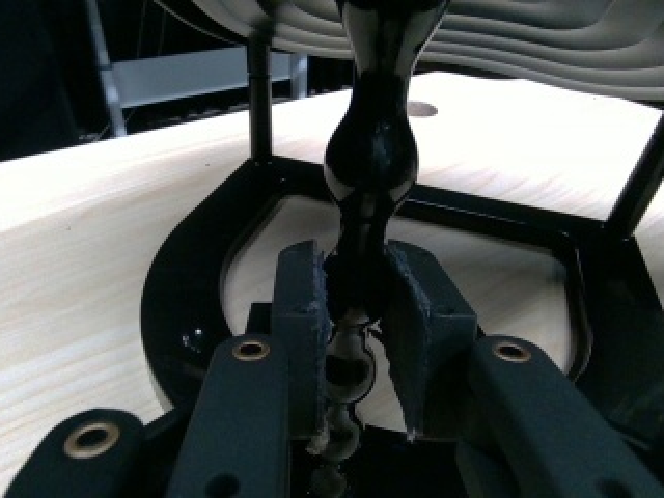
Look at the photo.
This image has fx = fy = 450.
Give an estimate of the distance between the spot at pixel <582, 164> and the spot at pixel <264, 121>. [centimetres] Answer in JSON. Answer: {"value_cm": 28.0}
Let me know the depth of the spot at pixel <34, 61>. [centimetres] Answer in JSON. Answer: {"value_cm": 114.2}
Could you estimate how far the spot at pixel <86, 229> is from the camera? [centimetres] Answer in JSON. Answer: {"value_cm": 28.1}
When you look at this picture and think about how far things are from the camera, which would you say is nearer, the spot at pixel <264, 121> or the spot at pixel <592, 303>? Answer in JSON. Answer: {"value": "spot at pixel <592, 303>"}
Compute the depth of the spot at pixel <582, 164> in camera coordinates. [centimetres] Answer in JSON. Answer: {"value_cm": 40.0}
Which is farther away in this picture, the spot at pixel <295, 353> or the spot at pixel <662, 173>? Answer in JSON. Answer: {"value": "spot at pixel <662, 173>"}
